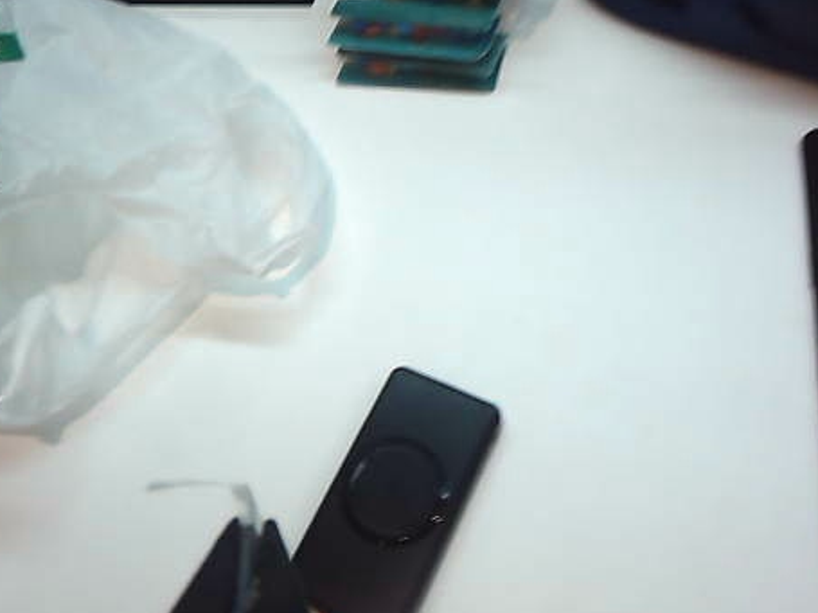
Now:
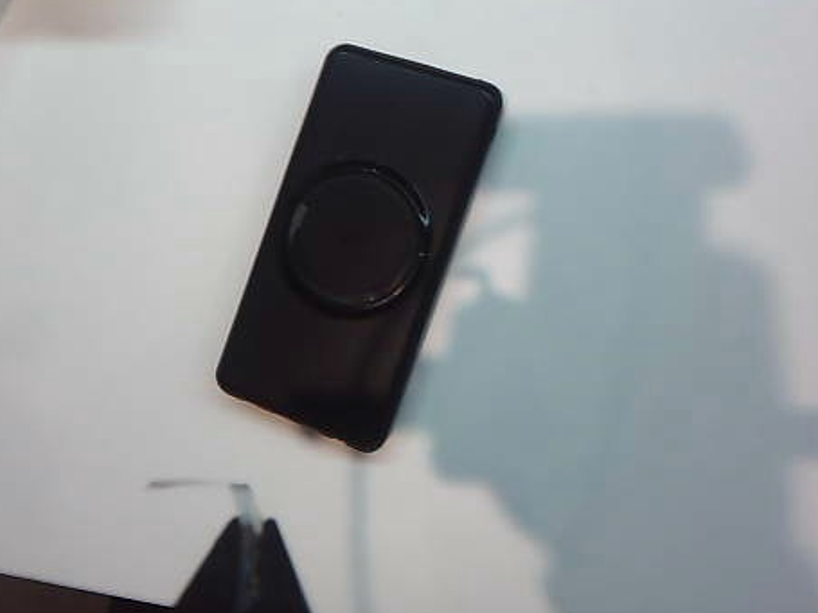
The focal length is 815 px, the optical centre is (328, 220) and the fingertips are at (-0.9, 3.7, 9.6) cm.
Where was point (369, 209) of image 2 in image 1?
[407, 471]
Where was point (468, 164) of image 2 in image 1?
[475, 452]
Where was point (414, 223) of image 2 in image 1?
[435, 485]
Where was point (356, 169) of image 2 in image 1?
[402, 444]
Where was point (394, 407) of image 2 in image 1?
out of view
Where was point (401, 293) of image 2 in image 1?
[419, 534]
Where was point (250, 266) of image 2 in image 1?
[322, 498]
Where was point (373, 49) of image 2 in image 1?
[421, 373]
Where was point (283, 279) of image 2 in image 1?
[342, 511]
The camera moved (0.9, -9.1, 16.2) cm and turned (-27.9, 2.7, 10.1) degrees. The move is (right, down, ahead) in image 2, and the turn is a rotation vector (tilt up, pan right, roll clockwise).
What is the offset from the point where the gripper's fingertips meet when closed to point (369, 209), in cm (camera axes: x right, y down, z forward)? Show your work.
Match in image 1: (407, 471)
Lens distortion: small
With the camera's turn undone = (407, 471) rotated by (27.9, -2.7, -10.1) degrees = (373, 53)
Parallax in y = 53 - 209 = -156 px
Pixels from centre = 53 - 220 = -167 px
Depth = (focal length * move down - pixels from centre * move ahead) / parallax = (815 * (-9.1) - (-167) * 16.2) / (-156) = (-7416.5 - (-2705.4)) / (-156) = -4711.1 / (-156) = 30.2 cm
Right of the camera = (x - centre x) * depth / focal length = (369 - 328) * 30.2 / 815 = 1.5 cm
Down from the camera = (y - centre y) * depth / focal length = (209 - 220) * 30.2 / 815 = -0.4 cm
From the fingertips = (right, down, depth) - fingertips = (1.5, -0.4, 30.2) - (-0.9, 3.7, 9.6) = (2.4, -4.1, 20.6) cm
Between the fingers? no
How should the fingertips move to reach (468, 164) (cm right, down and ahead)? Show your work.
Match in image 1: (475, 452)
Lens distortion: small
With the camera's turn undone = (475, 452) rotated by (27.9, -2.7, -10.1) degrees = (436, 23)
Parallax in y = 23 - 164 = -141 px
Pixels from centre = 23 - 220 = -197 px
Depth = (focal length * move down - pixels from centre * move ahead) / parallax = (815 * (-9.1) - (-197) * 16.2) / (-141) = (-7416.5 - (-3191.4)) / (-141) = -4225.1 / (-141) = 30.0 cm
Right of the camera = (x - centre x) * depth / focal length = (468 - 328) * 30.0 / 815 = 5.2 cm
Down from the camera = (y - centre y) * depth / focal length = (164 - 220) * 30.0 / 815 = -2.1 cm
From the fingertips = (right, down, depth) - fingertips = (5.2, -2.1, 30.0) - (-0.9, 3.7, 9.6) = (6.1, -5.8, 20.4) cm
Between the fingers? no
